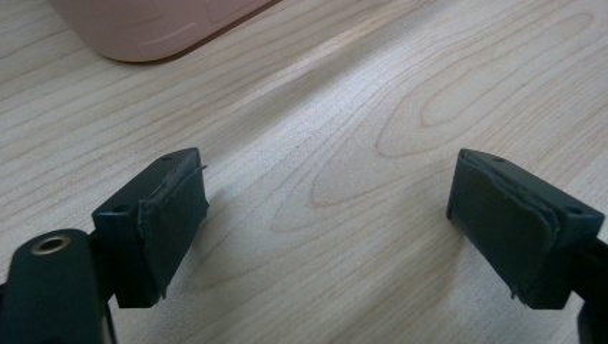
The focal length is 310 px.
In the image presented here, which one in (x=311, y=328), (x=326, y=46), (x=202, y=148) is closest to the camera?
(x=311, y=328)

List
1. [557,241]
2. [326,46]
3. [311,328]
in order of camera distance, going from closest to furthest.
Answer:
[557,241] < [311,328] < [326,46]

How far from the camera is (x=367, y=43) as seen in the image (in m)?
0.133

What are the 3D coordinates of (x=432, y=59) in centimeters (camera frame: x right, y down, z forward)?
(5.4, -4.7, 13.0)

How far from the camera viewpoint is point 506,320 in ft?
0.297

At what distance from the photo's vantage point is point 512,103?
12.2 centimetres

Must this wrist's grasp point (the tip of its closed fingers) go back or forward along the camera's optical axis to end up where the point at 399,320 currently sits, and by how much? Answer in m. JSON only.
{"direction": "back", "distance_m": 0.022}

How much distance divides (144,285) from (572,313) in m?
0.112

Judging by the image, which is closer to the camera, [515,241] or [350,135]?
[515,241]

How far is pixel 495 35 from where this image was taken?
137 millimetres

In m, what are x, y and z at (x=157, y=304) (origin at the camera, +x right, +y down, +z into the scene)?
(-0.043, 0.039, 0.091)

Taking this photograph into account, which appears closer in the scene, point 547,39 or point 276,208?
point 276,208

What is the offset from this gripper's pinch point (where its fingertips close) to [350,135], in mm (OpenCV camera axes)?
(7, -15, 2)

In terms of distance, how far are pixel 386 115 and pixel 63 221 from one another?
0.385 feet

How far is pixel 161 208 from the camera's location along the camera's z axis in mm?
67

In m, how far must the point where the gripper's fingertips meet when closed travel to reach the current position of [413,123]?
0.038

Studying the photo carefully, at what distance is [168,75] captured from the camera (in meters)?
0.125

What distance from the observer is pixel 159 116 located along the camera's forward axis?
0.117 metres

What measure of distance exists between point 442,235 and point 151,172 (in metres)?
0.087

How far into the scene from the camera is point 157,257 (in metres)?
0.065

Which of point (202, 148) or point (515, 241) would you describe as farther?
point (202, 148)

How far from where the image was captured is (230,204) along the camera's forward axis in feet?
0.338

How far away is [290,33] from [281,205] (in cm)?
7.8

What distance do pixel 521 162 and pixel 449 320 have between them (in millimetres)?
63

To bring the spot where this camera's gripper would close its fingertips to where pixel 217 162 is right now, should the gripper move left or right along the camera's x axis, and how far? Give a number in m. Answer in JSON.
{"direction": "left", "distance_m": 0.040}

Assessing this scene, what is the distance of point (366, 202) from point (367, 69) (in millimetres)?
58

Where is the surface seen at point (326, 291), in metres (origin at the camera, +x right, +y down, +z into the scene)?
(0.007, 0.036, 0.093)
